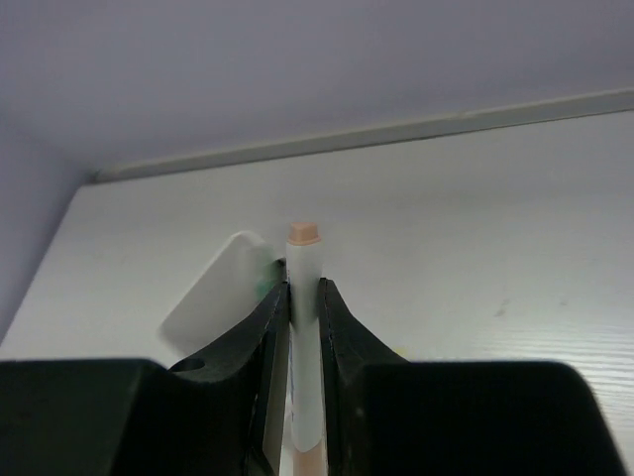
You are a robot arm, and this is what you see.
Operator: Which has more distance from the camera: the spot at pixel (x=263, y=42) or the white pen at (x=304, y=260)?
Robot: the spot at pixel (x=263, y=42)
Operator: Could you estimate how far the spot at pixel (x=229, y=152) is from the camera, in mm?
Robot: 566 mm.
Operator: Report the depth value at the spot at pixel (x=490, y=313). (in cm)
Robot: I'd say 32 cm.
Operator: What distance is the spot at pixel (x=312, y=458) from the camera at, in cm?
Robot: 16 cm from the camera.
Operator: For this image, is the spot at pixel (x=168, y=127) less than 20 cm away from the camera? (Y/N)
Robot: N
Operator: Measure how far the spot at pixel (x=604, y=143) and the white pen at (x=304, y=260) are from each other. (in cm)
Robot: The distance is about 34 cm.
